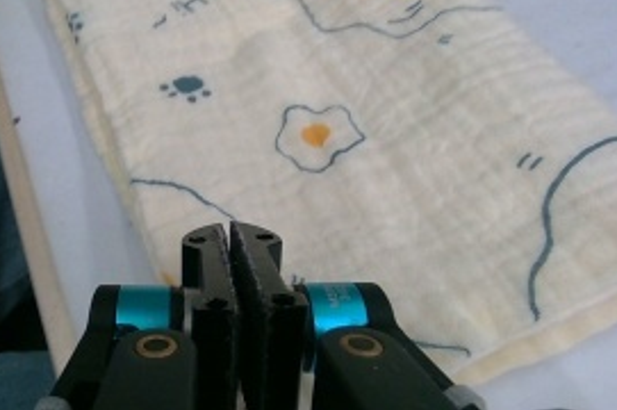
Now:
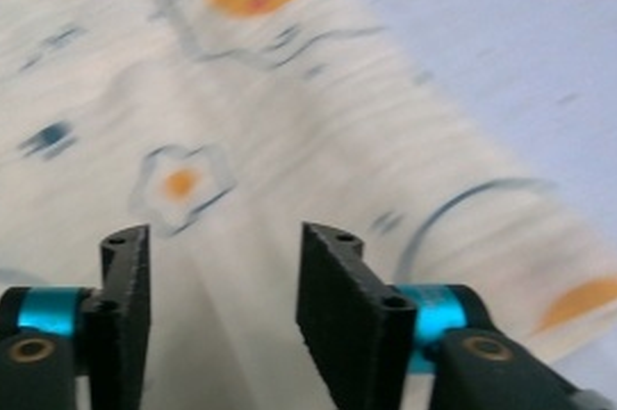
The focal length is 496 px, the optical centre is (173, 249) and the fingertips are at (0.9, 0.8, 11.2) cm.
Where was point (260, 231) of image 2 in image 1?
[399, 169]
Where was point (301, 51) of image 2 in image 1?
[429, 23]
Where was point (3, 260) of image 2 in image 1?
[154, 173]
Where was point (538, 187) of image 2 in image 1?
out of view
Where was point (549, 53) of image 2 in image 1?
out of view
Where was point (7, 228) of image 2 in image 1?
[155, 150]
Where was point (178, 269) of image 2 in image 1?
[325, 197]
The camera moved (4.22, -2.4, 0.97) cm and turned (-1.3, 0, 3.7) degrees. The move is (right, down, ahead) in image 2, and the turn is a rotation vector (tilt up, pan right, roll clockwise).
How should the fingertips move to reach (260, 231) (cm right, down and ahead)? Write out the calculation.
Match in image 1: (399, 169)
Lens distortion: small
With the camera's turn undone = (399, 169) rotated by (1.3, 0, -3.7) degrees = (394, 143)
Disparity in x = 394 - 260 = 134 px
Pixels from centre = 394 - 173 = 221 px
Depth = (focal length * move right - pixels from centre * move ahead) / disparity = (496 * 4.22 - 221 * 0.97) / 134 = (2093.12 - 214.37) / 134 = 1878.75 / 134 = 14.0 cm
Right of the camera = (x - centre x) * depth / focal length = (260 - 173) * 14.0 / 496 = 2.5 cm
Down from the camera = (y - centre y) * depth / focal length = (231 - 249) * 14.0 / 496 = -0.5 cm
Offset = (right, down, depth) - fingertips = (2.5, -0.5, 14.0) - (0.9, 0.8, 11.2) = (1.6, -1.3, 2.8) cm
Between the fingers? no
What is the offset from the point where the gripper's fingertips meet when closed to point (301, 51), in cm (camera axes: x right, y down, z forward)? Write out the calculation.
Match in image 1: (429, 23)
Lens distortion: small
With the camera's turn undone = (429, 23) rotated by (1.3, 0, -3.7) degrees = (416, -7)
Disparity in x = 416 - 301 = 115 px
Pixels from centre = 416 - 173 = 243 px
Depth = (focal length * move right - pixels from centre * move ahead) / disparity = (496 * 4.22 - 243 * 0.97) / 115 = (2093.12 - 235.71) / 115 = 1857.41 / 115 = 16.2 cm
Right of the camera = (x - centre x) * depth / focal length = (301 - 173) * 16.2 / 496 = 4.2 cm
Down from the camera = (y - centre y) * depth / focal length = (51 - 249) * 16.2 / 496 = -6.5 cm
Offset = (right, down, depth) - fingertips = (4.2, -6.5, 16.2) - (0.9, 0.8, 11.2) = (3.3, -7.3, 5.0) cm
Between the fingers? no
